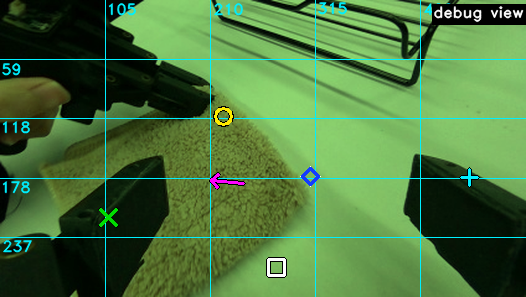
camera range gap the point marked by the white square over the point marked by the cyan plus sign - 6 centimetres
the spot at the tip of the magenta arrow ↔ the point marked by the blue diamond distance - 6 centimetres
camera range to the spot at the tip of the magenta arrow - 15 centimetres
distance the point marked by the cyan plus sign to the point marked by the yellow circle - 14 centimetres
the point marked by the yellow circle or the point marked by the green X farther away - The point marked by the yellow circle
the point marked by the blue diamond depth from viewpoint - 16 centimetres
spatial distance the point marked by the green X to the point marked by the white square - 9 centimetres
